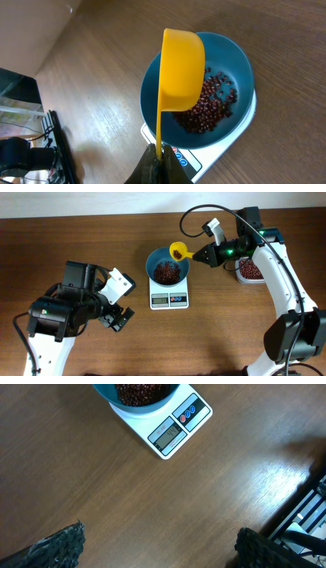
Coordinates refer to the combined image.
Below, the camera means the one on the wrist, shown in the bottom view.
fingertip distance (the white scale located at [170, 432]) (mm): 284
